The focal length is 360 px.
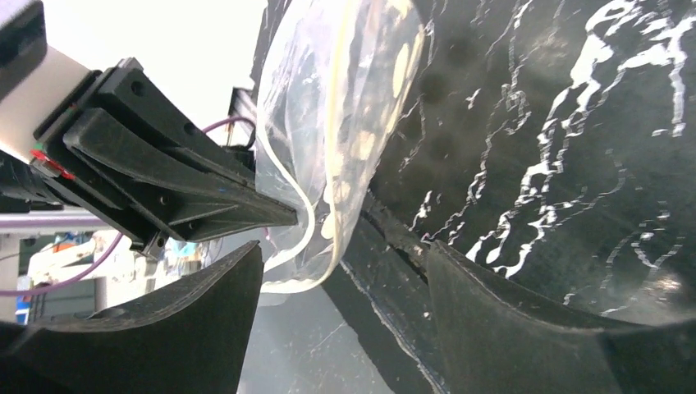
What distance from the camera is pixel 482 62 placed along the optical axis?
0.285 m

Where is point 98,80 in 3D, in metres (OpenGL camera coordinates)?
(-0.129, 0.062, -0.181)

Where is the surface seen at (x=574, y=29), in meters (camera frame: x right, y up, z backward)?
(0.148, 0.112, -0.230)

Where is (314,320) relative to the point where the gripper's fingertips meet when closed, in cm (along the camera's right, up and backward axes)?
(-4.4, -14.2, -33.0)

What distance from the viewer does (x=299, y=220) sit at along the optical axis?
21.8 cm

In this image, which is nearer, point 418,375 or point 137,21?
point 418,375

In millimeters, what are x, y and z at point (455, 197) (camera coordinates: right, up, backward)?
(91, 3, -303)

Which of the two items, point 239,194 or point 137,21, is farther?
point 137,21

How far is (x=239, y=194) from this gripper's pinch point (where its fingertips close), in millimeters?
87

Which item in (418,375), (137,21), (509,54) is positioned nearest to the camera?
(509,54)

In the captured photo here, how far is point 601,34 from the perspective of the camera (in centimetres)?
21.8

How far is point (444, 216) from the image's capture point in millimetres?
312

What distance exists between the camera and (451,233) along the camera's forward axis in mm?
305

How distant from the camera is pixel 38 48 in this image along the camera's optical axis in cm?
16.3

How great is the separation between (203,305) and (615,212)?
0.232 meters

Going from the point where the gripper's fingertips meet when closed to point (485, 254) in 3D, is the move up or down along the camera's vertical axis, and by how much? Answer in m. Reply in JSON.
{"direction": "down", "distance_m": 0.024}

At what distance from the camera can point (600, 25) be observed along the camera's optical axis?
219 millimetres

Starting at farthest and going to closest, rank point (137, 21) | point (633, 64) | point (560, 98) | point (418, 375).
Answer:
point (137, 21)
point (418, 375)
point (560, 98)
point (633, 64)

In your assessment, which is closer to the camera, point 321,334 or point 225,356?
point 225,356

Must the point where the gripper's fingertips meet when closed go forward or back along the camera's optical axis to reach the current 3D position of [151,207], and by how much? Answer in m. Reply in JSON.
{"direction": "forward", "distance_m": 0.058}

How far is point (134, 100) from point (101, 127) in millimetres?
22

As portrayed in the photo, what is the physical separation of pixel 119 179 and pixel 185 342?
0.147 metres

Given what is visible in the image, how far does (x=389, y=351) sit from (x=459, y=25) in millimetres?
315

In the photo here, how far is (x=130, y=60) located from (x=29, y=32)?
51 mm

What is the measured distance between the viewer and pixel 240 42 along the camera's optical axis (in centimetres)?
68.0

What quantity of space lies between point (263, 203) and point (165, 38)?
1.862ft

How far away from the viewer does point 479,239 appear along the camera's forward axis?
0.931 feet
